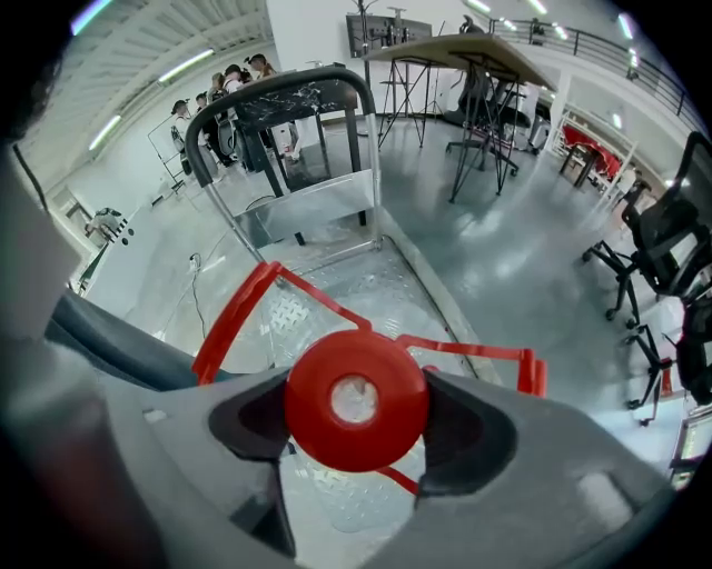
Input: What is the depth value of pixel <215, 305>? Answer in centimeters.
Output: 99.0 cm.
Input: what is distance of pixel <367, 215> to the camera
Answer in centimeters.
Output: 106.4 cm.
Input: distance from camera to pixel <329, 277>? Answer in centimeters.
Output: 72.4 cm.
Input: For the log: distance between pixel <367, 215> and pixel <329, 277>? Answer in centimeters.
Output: 58.3 cm.
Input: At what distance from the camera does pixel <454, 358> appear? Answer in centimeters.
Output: 51.3 cm.
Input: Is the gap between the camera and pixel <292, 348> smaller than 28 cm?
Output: Nope.
